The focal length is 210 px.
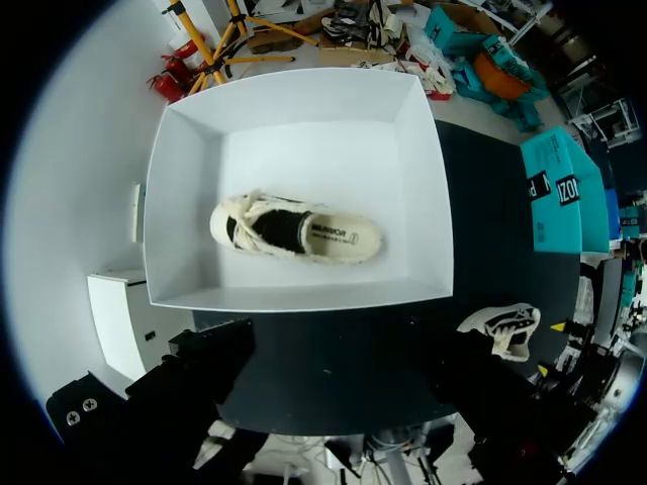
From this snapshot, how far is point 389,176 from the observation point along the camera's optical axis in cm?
34.2

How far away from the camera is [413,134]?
0.856 ft

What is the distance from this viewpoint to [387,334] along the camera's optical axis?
34.5 cm

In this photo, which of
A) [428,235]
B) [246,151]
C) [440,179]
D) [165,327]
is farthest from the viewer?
[165,327]

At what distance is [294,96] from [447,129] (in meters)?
0.313

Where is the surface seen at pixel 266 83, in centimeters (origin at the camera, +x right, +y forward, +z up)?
(-8.6, 21.5, 22.4)

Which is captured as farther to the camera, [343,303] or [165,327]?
[165,327]

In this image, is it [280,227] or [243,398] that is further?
[243,398]

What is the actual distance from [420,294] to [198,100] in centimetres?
40.5

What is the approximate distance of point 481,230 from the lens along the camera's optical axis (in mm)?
348

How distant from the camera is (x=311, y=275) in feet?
1.122

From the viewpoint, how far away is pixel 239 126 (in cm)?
32.1

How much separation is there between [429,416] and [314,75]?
0.690m

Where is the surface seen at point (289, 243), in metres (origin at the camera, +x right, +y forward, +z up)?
(-0.050, 0.266, 0.007)

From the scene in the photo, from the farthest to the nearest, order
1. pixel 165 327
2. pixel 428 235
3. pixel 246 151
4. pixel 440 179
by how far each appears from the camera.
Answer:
pixel 165 327
pixel 246 151
pixel 428 235
pixel 440 179

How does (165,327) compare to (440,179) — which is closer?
(440,179)

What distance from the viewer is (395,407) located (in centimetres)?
34.8

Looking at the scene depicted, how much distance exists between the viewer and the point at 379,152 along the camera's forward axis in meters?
0.341

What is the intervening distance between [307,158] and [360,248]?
176 millimetres

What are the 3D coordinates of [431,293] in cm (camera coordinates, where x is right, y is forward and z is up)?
(11.5, 22.0, -5.1)

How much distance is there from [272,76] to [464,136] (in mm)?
394

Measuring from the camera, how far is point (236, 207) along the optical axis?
26.2 cm

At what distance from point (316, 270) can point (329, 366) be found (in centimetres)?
17.9
